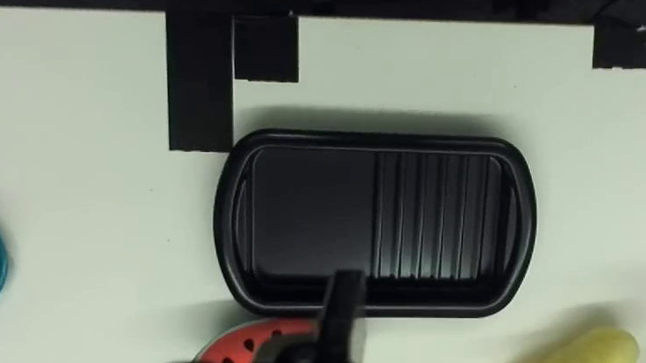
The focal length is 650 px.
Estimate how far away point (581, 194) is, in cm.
56.7
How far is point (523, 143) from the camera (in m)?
0.552
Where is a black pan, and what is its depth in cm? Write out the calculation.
Position in the image: (372, 221)
Edges: (213, 221), (536, 225)
Size in pixels = sqrt((536 - 213)**2 + (225 - 221)**2) = 323 px
True size ~ 26.4 cm
Distance from the camera = focal length * true size / size in pixels = 650 * 26.4 / 323 = 53.1 cm
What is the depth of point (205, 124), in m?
0.524
